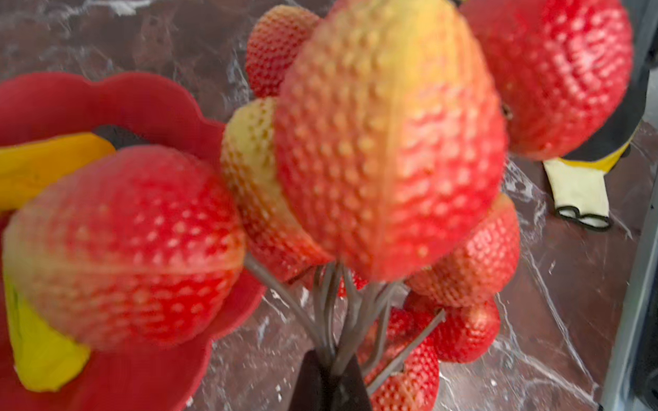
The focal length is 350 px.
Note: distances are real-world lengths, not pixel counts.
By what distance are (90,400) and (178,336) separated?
219mm

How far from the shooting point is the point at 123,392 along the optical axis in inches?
9.34

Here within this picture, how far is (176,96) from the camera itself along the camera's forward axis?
295mm

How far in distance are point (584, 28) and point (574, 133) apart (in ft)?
0.06

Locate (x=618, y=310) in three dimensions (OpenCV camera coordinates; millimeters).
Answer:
(309, 103, 387)

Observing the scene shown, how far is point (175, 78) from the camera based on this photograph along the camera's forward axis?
1.163 feet

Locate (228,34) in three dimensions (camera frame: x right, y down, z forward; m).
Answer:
(-0.114, -0.182, 0.389)

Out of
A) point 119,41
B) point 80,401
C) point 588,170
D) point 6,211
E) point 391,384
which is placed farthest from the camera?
point 588,170

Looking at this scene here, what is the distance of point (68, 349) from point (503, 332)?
1.144 ft

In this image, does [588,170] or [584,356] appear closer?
[584,356]

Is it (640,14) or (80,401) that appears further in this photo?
(80,401)

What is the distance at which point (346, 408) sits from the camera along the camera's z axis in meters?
0.08

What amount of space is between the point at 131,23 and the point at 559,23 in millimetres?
422

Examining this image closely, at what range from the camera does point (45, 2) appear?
0.35 metres

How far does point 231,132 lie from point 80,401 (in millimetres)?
244

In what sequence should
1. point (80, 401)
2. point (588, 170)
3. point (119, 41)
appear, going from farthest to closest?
1. point (588, 170)
2. point (119, 41)
3. point (80, 401)

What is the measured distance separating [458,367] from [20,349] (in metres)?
0.32

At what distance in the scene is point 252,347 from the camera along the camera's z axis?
29.3cm

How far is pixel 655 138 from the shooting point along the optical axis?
0.50 meters

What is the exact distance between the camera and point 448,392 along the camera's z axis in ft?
1.04

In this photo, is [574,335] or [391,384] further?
[574,335]

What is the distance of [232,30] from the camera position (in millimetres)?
392

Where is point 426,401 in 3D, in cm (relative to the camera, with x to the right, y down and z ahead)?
(3.0, 5.6, 11.6)
